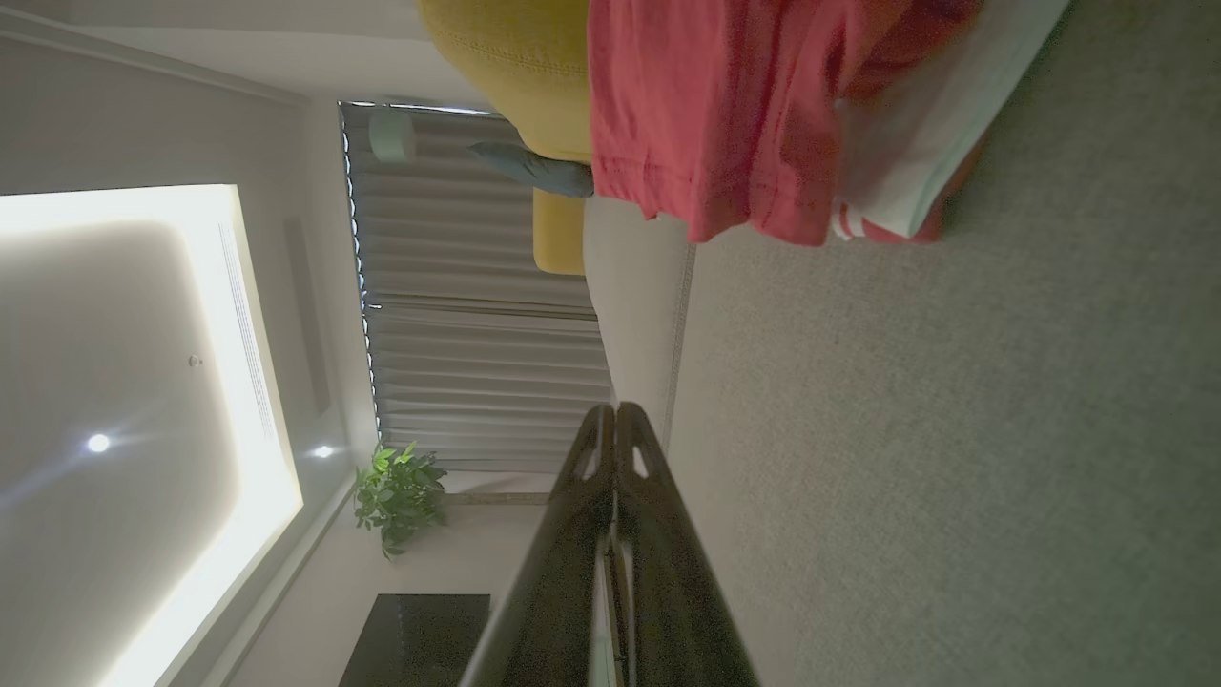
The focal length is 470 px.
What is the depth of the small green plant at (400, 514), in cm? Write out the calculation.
Actual span ≈ 77.9 cm
Opposite edges: (400, 448), (400, 552)
Apparent span = 552 − 448 = 104 px
Depth = focal length × actual span ÷ apparent span = 470 × 77.9 ÷ 104 = 352.0 cm
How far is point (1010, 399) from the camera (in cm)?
12.1
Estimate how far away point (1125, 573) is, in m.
0.097
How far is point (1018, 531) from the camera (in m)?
0.120
